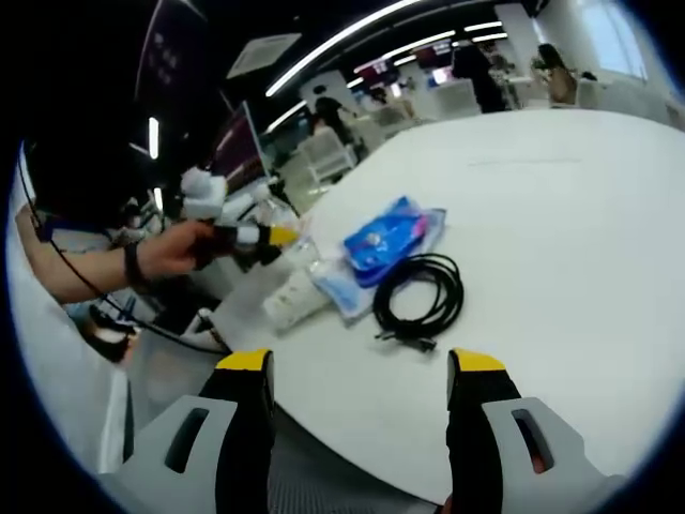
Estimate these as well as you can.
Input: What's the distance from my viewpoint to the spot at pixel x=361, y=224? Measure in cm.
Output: 45.3 cm
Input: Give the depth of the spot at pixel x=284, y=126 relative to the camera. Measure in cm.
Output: 380.7 cm
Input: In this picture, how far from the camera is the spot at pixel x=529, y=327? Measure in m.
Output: 0.153 m
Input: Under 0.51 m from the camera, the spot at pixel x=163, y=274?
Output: Yes
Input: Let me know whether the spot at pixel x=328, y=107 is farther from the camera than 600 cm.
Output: No
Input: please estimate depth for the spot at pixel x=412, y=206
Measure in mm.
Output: 332 mm
